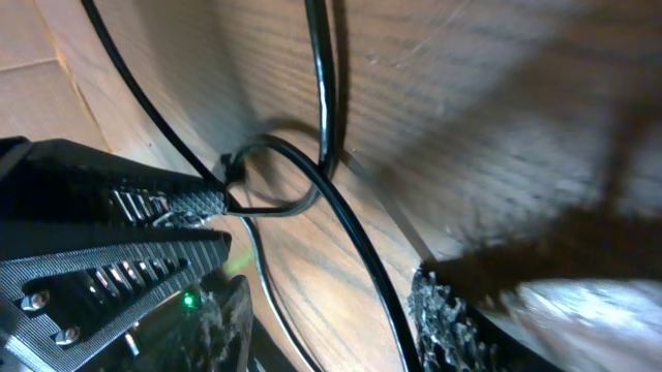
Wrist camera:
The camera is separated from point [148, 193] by 6 inches.
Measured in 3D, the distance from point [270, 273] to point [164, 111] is 5 inches.
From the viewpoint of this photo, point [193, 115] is 7 inches away.
